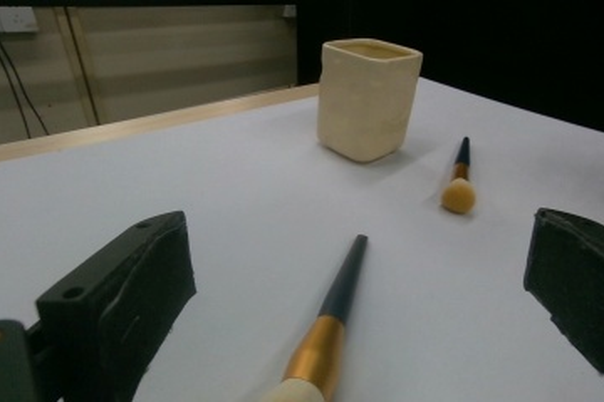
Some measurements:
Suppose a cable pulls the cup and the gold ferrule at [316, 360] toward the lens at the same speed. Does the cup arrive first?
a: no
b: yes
a: no
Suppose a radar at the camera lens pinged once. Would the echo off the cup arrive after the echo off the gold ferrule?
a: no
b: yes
b: yes
